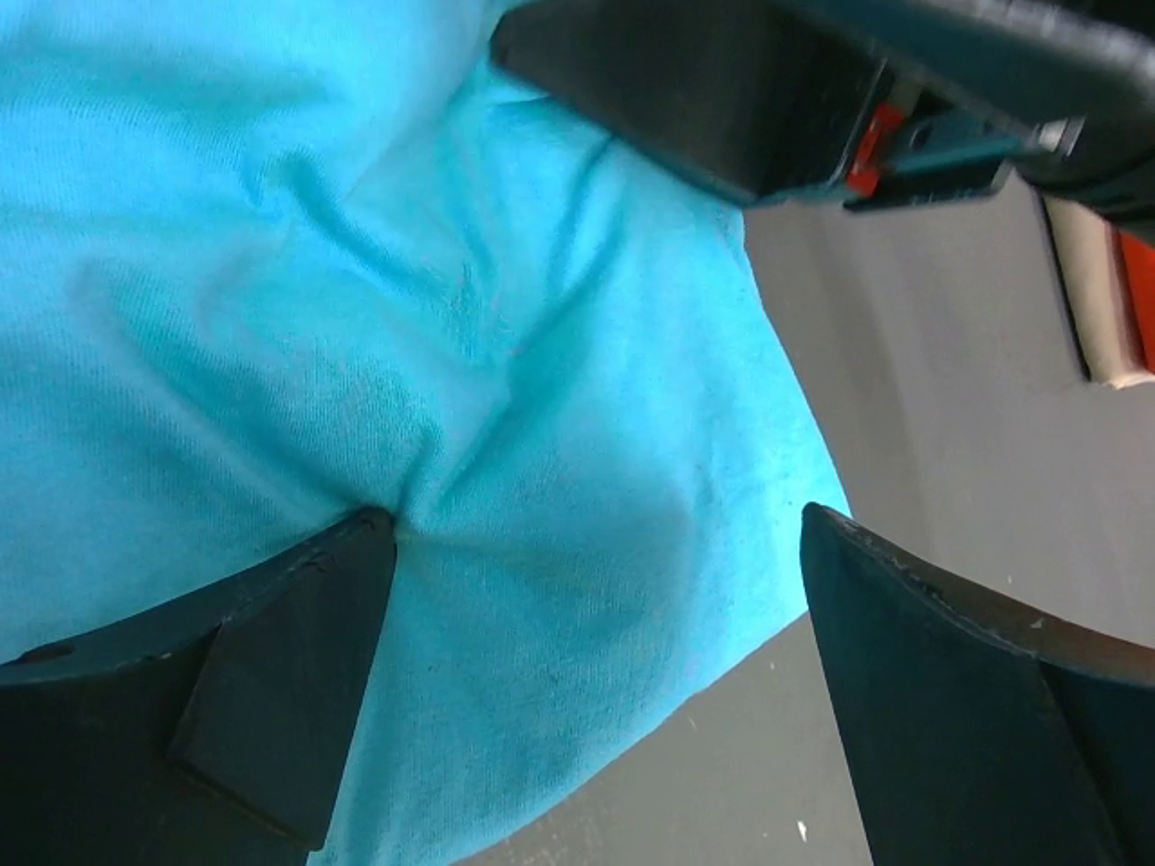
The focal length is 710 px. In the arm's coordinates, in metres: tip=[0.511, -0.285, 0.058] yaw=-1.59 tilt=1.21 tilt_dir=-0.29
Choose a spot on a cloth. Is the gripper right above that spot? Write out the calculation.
Cloth: at (327, 271)
Where the gripper would land: (562, 530)
Gap right in the picture ≈ -0.055 m
Gap up in the picture ≈ 0.050 m
Picture right, in the arm's axes = (cos(yaw), sin(yaw)) = (cos(-1.59), sin(-1.59)) = (-0.019, -1.000)
Picture up, in the arm's axes = (-sin(yaw), cos(yaw)) = (1.000, -0.019)
Move = gap right × picture right + gap up × picture up = -0.055 × (-0.019, -1.000) + 0.050 × (1.000, -0.019) = (0.051, 0.054) m
New position = tip + move = (0.511, -0.285) + (0.051, 0.054) = (0.562, -0.231) m
Length of the move = √(0.051² + 0.054²) = 0.074 m
Lined up (within 0.02 m)? 0.074 ≥ 0.02, so no
